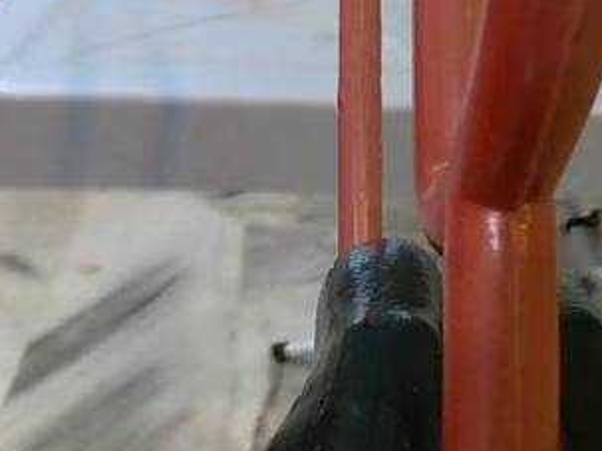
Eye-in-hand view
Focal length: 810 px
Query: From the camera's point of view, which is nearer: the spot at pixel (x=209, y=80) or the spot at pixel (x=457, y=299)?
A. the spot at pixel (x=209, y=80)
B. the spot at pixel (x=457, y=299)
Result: B. the spot at pixel (x=457, y=299)
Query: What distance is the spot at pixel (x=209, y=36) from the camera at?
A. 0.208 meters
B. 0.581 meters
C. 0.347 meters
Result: C. 0.347 meters
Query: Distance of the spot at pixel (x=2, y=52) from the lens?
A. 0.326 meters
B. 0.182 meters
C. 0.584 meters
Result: A. 0.326 meters
